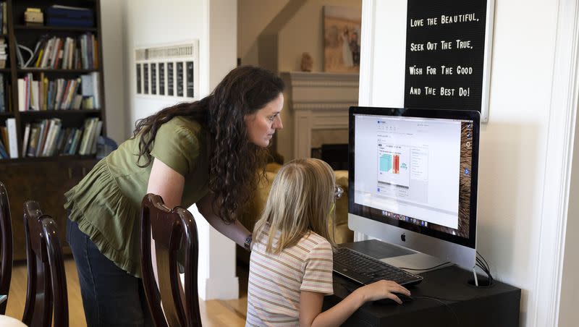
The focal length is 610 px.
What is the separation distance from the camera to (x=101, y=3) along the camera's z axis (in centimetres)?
513

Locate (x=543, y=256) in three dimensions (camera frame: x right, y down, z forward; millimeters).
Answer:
(723, 264, 1732)

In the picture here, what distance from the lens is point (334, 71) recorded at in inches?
241

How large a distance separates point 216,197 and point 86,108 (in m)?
3.42

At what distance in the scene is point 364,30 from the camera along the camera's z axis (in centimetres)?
236

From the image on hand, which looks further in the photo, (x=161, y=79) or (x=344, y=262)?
(x=161, y=79)

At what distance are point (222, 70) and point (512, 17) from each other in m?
2.16

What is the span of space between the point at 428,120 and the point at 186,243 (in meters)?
0.91

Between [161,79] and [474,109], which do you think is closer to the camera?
[474,109]

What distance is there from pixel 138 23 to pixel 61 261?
3.78 metres

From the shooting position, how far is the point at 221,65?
12.1ft

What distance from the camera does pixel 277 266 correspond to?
1695mm

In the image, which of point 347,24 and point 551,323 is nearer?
point 551,323

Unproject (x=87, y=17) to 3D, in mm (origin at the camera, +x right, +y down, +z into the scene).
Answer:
(-1591, -1147, 4797)

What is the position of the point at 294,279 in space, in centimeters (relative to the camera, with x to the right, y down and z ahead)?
(1, 32, 168)

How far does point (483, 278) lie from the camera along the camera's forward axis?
6.15 feet

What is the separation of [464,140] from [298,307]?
0.67m

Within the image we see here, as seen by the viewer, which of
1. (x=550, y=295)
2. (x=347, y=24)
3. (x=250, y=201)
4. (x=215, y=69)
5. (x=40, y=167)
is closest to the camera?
(x=550, y=295)

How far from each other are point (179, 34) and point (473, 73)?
258 cm

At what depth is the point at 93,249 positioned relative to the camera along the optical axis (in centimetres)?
184

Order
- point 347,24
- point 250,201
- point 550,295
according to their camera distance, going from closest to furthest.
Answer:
point 550,295, point 250,201, point 347,24

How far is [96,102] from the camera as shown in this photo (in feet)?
16.3

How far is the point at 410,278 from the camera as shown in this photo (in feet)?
5.84
